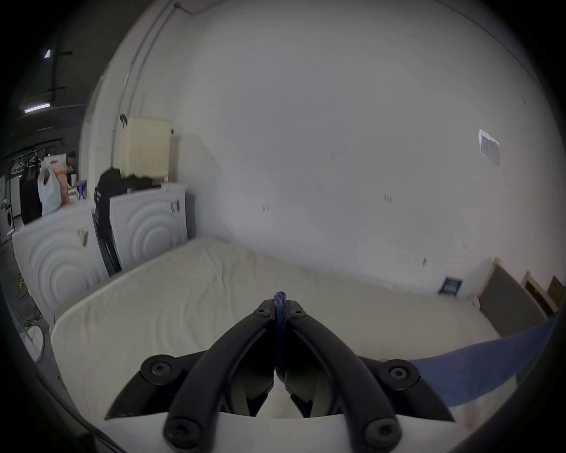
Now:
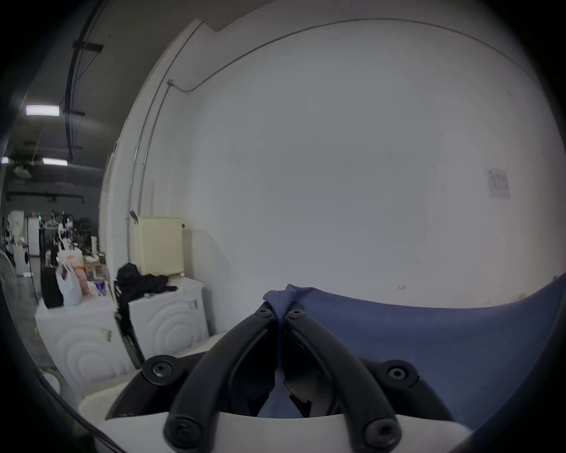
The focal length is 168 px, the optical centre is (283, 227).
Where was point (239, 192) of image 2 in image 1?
[238, 94]
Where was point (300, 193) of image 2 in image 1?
[301, 96]
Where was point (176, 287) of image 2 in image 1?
[159, 186]
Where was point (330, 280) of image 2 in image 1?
[320, 179]
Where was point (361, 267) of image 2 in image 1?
[352, 170]
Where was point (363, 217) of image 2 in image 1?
[359, 125]
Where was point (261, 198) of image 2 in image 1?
[260, 98]
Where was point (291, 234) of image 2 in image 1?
[287, 131]
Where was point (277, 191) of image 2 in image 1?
[279, 93]
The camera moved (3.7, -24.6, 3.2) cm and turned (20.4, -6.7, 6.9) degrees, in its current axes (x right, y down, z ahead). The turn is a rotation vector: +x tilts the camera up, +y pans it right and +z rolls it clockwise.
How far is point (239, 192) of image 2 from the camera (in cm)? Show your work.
Same point in image 1: (238, 94)
Lens distortion: too large to triangulate
Estimated depth: about 107.8 cm
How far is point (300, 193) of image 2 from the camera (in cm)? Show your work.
Same point in image 1: (301, 96)
Lens distortion: too large to triangulate
Estimated depth: about 88.8 cm
